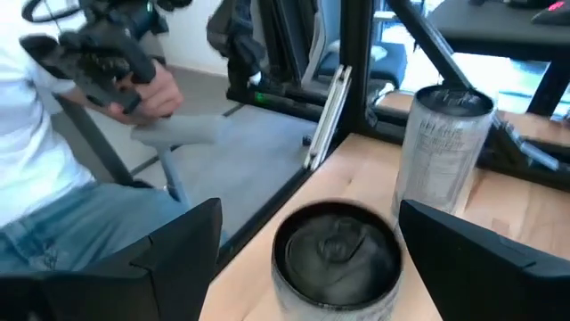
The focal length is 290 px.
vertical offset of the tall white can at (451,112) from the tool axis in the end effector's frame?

Moving 1.7 cm up aligns it.

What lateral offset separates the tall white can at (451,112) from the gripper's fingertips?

Something like 10.2 cm to the right.

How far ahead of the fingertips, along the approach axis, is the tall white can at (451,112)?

Estimated 10.5 cm.

